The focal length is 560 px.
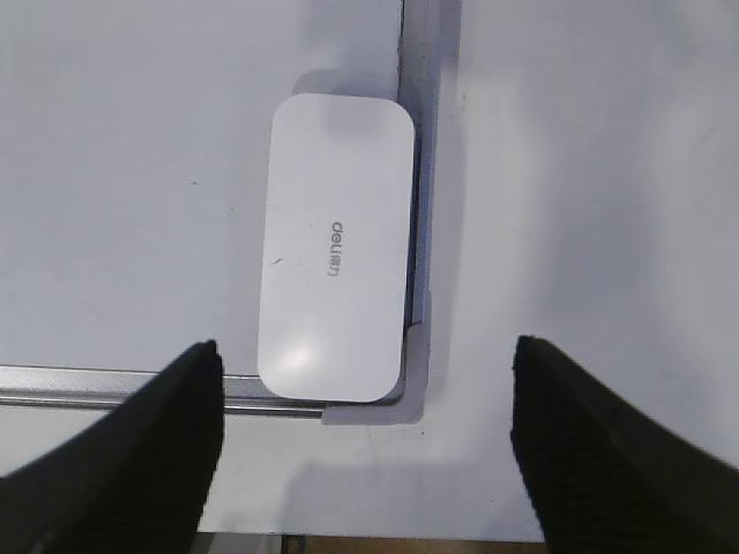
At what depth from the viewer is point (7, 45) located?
0.262 meters

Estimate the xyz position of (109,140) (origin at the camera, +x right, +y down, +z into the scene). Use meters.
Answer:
(-0.122, -0.054, 0.265)

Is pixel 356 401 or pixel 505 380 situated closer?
pixel 356 401

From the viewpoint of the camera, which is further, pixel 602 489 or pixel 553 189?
pixel 553 189

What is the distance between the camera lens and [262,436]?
0.922ft

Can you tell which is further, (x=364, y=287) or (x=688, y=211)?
(x=688, y=211)

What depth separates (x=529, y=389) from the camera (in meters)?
0.109

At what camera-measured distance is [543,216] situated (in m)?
0.287

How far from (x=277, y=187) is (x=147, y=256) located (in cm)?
7.7

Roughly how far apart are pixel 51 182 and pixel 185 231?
2.53 inches

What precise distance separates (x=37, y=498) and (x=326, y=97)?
20.4 centimetres

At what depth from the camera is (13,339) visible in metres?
0.265

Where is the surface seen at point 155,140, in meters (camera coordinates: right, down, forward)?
(-0.101, -0.054, 0.266)

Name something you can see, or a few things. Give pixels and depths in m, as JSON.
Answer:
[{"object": "corner cap", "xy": [418, 369], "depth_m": 0.268}]

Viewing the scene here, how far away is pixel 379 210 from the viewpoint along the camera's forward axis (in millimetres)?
241

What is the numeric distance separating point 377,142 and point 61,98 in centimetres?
14.9

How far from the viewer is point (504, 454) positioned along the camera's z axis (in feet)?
0.954

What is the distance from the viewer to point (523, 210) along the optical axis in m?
0.286
